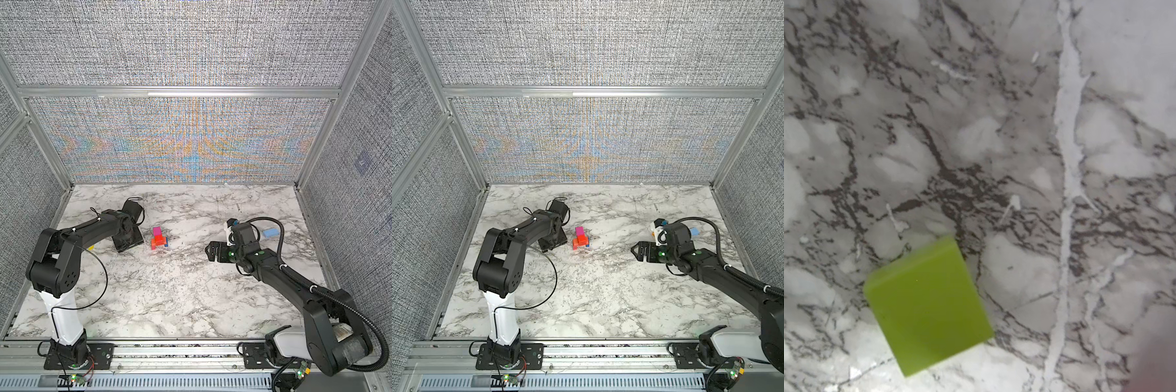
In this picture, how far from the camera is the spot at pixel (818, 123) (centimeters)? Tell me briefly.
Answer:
Around 10.2 cm.
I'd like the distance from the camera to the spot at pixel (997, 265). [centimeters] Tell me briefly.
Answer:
Close to 11.7 cm.
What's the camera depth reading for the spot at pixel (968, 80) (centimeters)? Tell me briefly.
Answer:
It's roughly 11.0 cm from the lens.
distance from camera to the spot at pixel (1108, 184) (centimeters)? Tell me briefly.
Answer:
Estimated at 12.2 cm.
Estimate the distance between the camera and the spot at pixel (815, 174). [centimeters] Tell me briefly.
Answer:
It's 10.2 cm away.
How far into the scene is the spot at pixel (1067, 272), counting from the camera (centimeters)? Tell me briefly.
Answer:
Around 12.2 cm.
